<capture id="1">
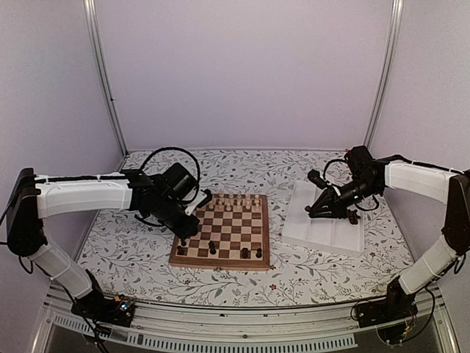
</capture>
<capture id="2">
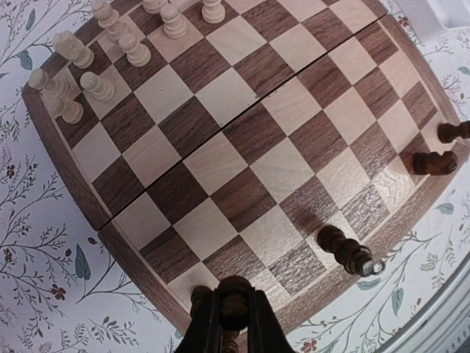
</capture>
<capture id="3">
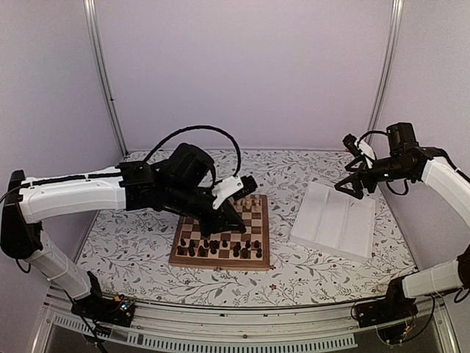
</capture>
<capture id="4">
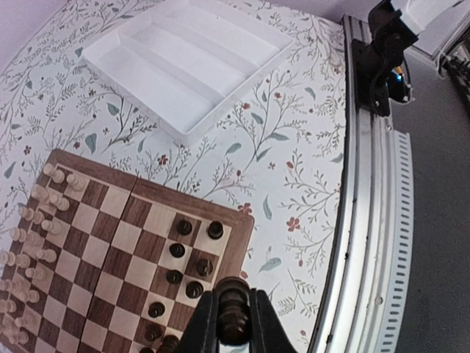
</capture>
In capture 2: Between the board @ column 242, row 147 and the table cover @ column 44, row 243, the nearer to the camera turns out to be the board.
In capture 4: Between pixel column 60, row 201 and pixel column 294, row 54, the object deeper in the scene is pixel column 294, row 54.
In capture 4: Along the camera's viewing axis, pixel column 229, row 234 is 0.264 metres out.
